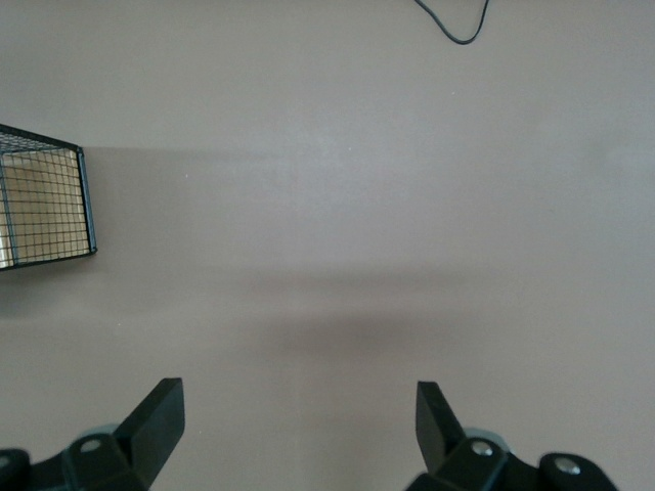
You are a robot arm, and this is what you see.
measured depth of point (94, 305): 587 mm
range to point (35, 125): 560 mm
sensor-to-point (319, 201) distance: 569 mm
depth at point (383, 249): 574 mm
depth reading for point (355, 435): 603 mm
point (509, 210)–point (319, 201) distance: 273 mm
point (509, 210) depth (from camera): 568 mm
point-to-point distance point (355, 435)–point (94, 305): 439 mm
